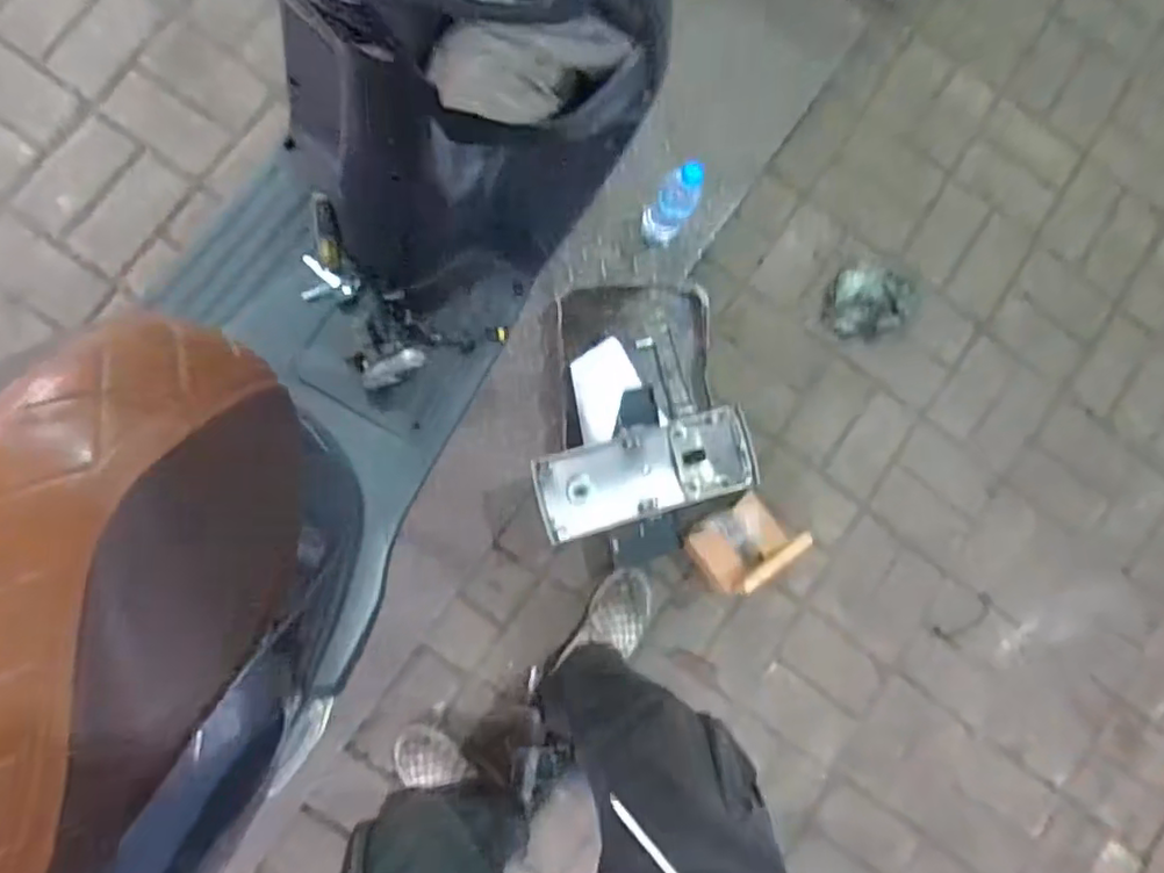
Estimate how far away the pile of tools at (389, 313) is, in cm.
93.1
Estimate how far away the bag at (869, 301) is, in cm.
135.4
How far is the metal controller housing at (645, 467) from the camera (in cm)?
118.5
